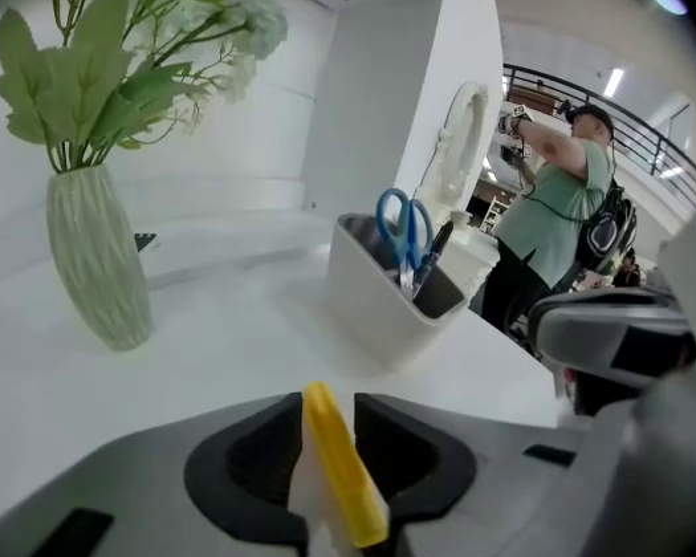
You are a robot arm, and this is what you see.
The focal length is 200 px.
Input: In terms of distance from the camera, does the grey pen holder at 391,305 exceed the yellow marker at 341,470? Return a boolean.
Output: True
